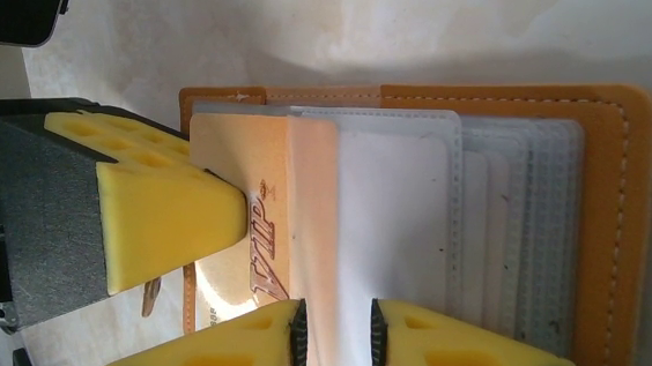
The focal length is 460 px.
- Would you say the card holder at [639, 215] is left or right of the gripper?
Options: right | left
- right
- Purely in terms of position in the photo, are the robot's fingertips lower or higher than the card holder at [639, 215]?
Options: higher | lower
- lower
